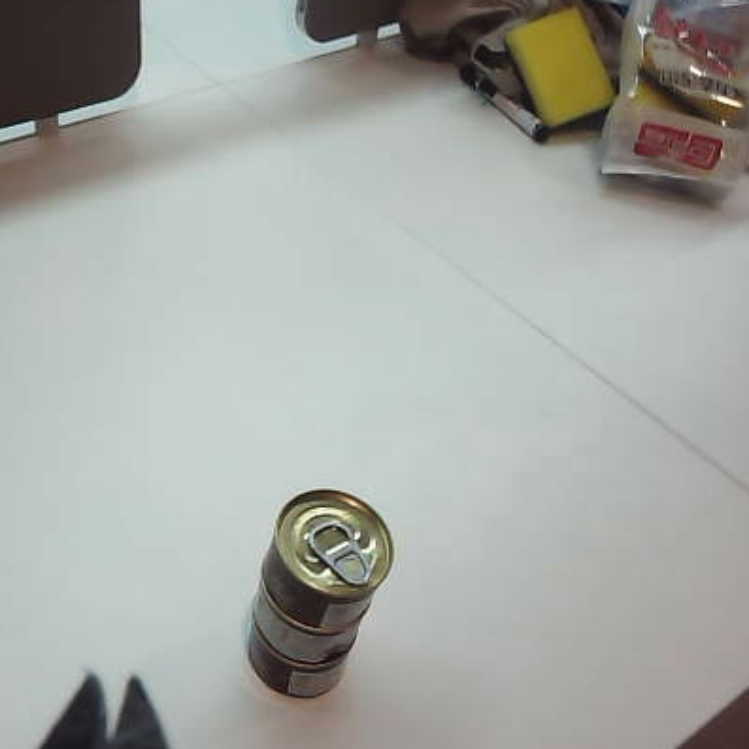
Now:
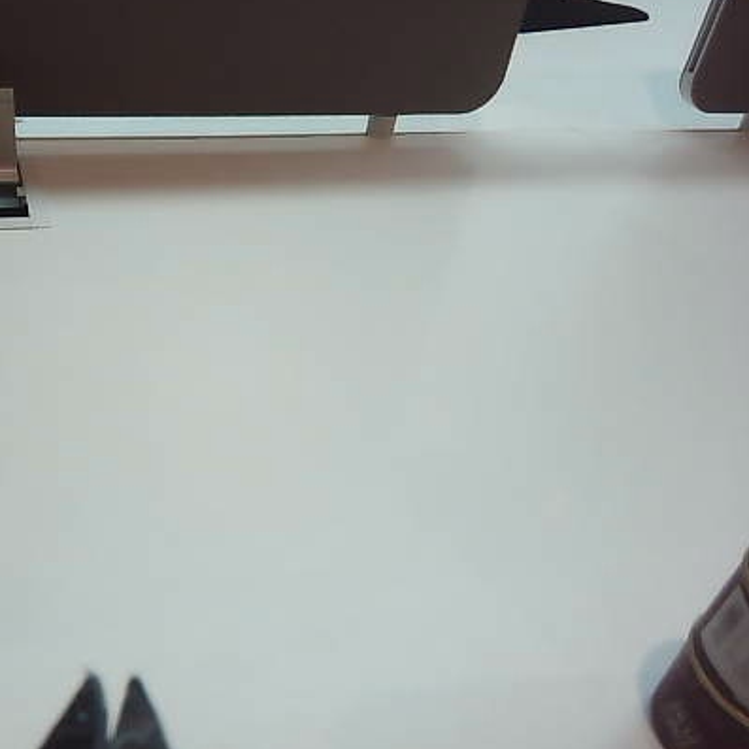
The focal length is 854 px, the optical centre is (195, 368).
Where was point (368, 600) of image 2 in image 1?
[64, 626]
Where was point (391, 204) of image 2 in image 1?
[64, 218]
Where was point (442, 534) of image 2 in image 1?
[114, 552]
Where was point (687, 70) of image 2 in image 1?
[299, 9]
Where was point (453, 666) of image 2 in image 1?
[123, 658]
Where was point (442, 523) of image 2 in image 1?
[114, 542]
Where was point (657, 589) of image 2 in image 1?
[258, 549]
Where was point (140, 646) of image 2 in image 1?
out of view
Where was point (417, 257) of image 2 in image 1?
[89, 276]
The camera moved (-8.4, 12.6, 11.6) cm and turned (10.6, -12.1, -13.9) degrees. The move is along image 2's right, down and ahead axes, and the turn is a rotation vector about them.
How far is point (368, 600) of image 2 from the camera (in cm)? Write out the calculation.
Same point in image 1: (64, 626)
Lens distortion: small
With the camera's turn undone = (64, 626) rotated by (-10.6, 12.1, 13.9) degrees = (160, 783)
Shift in x = 160 − 368 = -208 px
Pixels from centre = 160 − 195 = -35 px
Depth = (focal length × move right − pixels from centre × move ahead) / shift = (854 × (-8.4) − (-35) × 11.6) / (-208) = (-7173.6 − (-406)) / (-208) = -6767.6 / (-208) = 32.5 cm
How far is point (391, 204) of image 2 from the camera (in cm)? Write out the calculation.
Same point in image 1: (64, 218)
Lens distortion: small
With the camera's turn undone = (64, 218) rotated by (-10.6, 12.1, 13.9) degrees = (265, 372)
Shift in y = 372 − 204 = 168 px
Pixels from centre = 372 − 368 = 4 px
Depth = (focal length × move down − pixels from centre × move ahead) / shift = (854 × 12.6 − 4 × 11.6) / 168 = (10760.4 − 46.4) / 168 = 10714 / 168 = 63.8 cm
